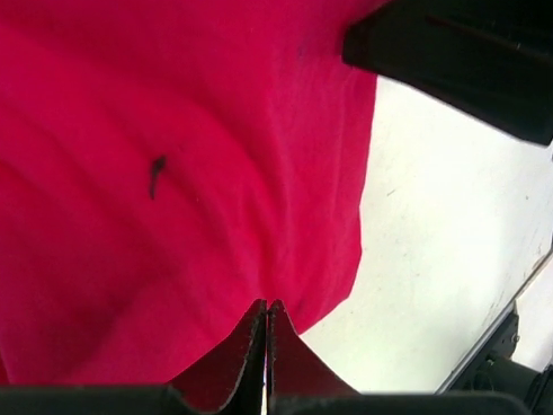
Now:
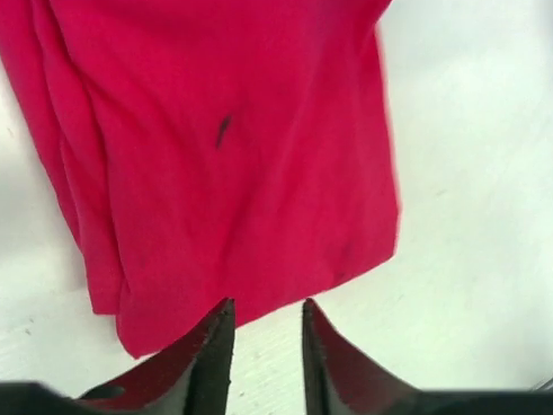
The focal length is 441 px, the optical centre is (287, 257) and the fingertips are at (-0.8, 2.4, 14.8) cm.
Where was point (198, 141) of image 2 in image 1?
[127, 195]
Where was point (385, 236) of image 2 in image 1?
[345, 281]
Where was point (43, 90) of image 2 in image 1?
out of view
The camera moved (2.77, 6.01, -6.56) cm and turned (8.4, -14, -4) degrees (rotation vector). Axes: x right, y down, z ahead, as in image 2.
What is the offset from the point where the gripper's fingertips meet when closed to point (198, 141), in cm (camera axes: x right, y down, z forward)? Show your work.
Match in image 1: (127, 195)
Lens distortion: small
Without the rotation = (127, 195) rotated by (-8.4, 14, 4) degrees = (244, 255)
Disparity in y = 255 - 141 = 114 px
Pixels from centre = 255 - 257 = -2 px
Depth = (focal length * move down - pixels from centre * move ahead) / disparity = (441 * 6.01 - (-2) * (-6.56)) / 114 = (2650.41 - 13.12) / 114 = 2637.29 / 114 = 23.1 cm
Right of the camera = (x - centre x) * depth / focal length = (198 - 287) * 23.1 / 441 = -4.7 cm
Down from the camera = (y - centre y) * depth / focal length = (141 - 257) * 23.1 / 441 = -6.1 cm
From the fingertips = (right, down, depth) - fingertips = (-4.7, -6.1, 23.1) - (-0.8, 2.4, 14.8) = (-3.9, -8.5, 8.3) cm
Is that point where the fingertips would close? no
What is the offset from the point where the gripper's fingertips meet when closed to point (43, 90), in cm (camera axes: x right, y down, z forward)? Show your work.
Match in image 1: out of view, so can't triangulate
Depth by eye ~ 19.9 cm
Right of the camera ~ -11.2 cm
Down from the camera ~ -7.6 cm
From the fingertips = (right, down, depth) - fingertips = (-11.2, -7.6, 19.9) - (-0.8, 2.4, 14.8) = (-10.4, -10.0, 5.1) cm
Is that point where the fingertips would close? no
